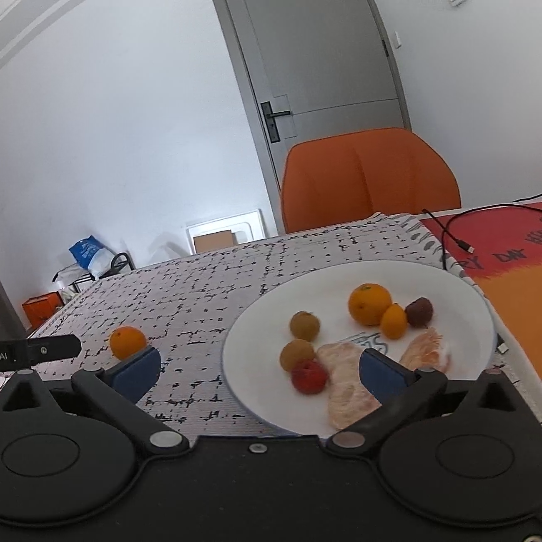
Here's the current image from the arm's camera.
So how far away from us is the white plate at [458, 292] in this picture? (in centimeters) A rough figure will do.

21 cm

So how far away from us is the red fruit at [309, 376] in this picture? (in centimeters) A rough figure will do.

20 cm

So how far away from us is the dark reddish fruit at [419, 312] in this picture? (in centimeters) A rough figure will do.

23 cm

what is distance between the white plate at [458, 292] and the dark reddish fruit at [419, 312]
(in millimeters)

38 mm

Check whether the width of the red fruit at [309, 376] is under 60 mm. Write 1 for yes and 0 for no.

1

